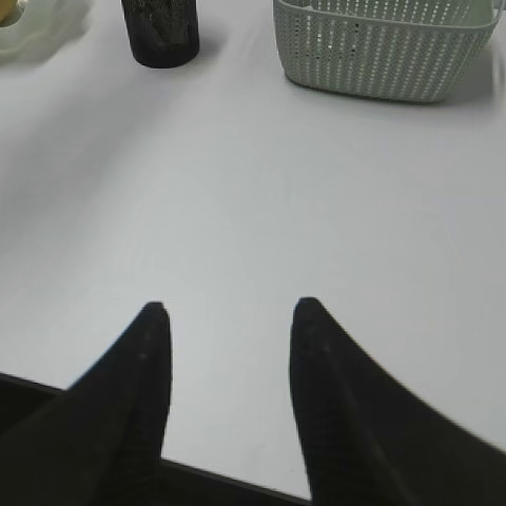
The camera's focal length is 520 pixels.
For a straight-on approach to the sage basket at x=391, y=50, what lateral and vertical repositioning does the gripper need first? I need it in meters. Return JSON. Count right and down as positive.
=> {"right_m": 0.146, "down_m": -0.031}
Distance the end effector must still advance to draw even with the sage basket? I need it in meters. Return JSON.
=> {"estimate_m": 0.380}
